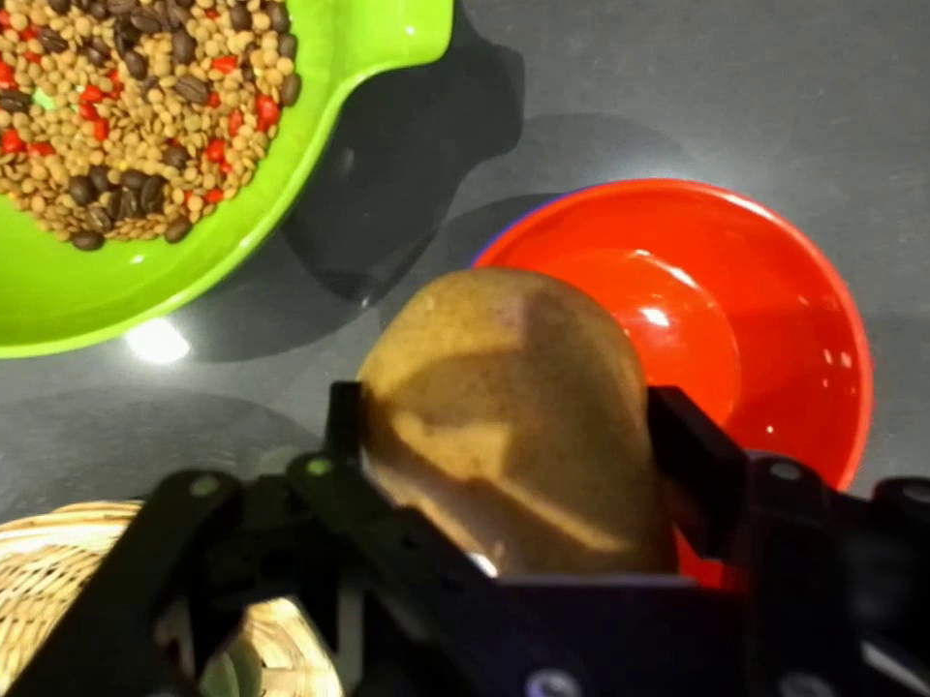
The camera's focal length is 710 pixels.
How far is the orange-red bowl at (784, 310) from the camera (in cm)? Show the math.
Real span ≈ 11.8 cm
Edges: (562, 197), (873, 406)
Span in the image = √((873 − 562)² + (406 − 197)²) = 375 px
Depth = focal length × real span ÷ span in the image = 710 × 11.8 ÷ 375 = 22.3 cm
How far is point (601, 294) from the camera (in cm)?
26.3
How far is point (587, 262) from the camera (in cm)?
26.1
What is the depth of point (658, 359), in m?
0.268
